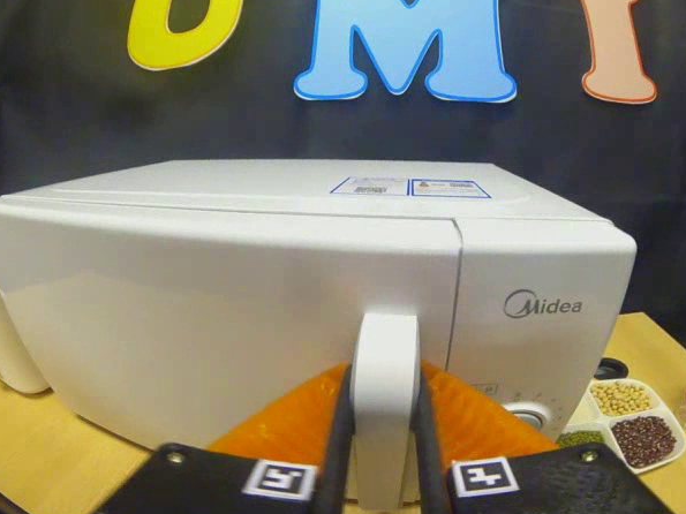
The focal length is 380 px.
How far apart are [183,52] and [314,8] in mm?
243

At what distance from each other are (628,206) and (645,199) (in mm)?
36

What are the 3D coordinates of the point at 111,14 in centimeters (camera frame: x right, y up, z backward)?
(-50.2, 53.4, -49.8)

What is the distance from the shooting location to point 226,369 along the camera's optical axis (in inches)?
5.95

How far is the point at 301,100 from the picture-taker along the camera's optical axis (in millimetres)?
526

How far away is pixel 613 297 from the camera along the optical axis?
11.1 cm

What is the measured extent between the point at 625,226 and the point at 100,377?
0.667 metres

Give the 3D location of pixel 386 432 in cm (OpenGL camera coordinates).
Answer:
(1.2, -6.6, -11.1)

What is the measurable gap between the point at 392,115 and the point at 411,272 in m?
0.465

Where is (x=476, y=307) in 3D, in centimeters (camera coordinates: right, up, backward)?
(4.4, -2.0, -12.0)

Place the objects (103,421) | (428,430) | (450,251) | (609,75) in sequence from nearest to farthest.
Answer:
(428,430)
(450,251)
(103,421)
(609,75)

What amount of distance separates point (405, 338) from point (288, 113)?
51.4 cm

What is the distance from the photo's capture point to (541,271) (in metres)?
0.111

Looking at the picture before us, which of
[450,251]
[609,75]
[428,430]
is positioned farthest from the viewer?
[609,75]

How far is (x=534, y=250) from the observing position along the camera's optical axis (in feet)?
0.358

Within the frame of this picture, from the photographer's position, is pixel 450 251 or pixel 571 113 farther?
pixel 571 113

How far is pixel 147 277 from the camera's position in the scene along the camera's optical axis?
0.139 meters

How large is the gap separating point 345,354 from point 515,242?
0.075 meters

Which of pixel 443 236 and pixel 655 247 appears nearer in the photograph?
pixel 443 236

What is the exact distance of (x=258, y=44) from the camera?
19.74 inches

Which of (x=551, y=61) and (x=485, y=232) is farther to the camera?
(x=551, y=61)

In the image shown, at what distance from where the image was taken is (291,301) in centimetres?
13.0

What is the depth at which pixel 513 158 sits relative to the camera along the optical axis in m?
0.500
